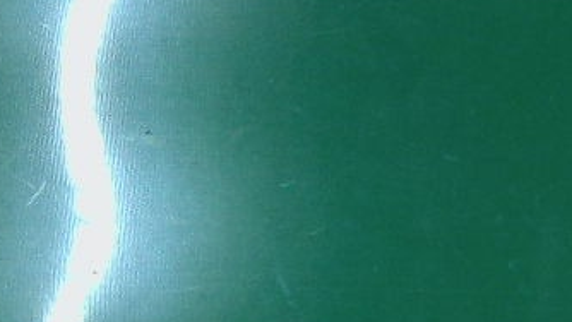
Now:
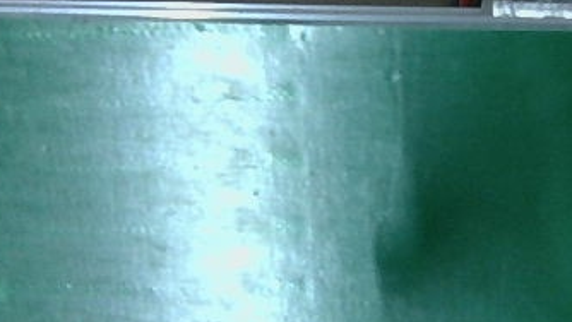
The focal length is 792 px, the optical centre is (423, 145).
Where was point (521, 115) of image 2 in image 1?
[360, 37]
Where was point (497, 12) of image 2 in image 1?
out of view
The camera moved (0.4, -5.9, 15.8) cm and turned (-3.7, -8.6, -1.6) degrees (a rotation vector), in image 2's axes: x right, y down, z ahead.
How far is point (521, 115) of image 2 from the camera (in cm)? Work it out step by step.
Match in image 1: (360, 37)
Lens distortion: small
Without the rotation = (360, 37) rotated by (3.7, 8.6, 1.6) degrees = (483, -16)
Parallax in y = -16 − 115 = -131 px
Pixels from centre = -16 − 145 = -161 px
Depth = (focal length × move down − pixels from centre × move ahead) / parallax = (792 × (-5.9) − (-161) × 15.8) / (-131) = (-4672.8 − (-2543.8)) / (-131) = -2129 / (-131) = 16.3 cm
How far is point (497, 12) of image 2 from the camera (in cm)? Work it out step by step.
Match in image 1: out of view, so can't triangulate
Depth by eye ≈ 15.6 cm
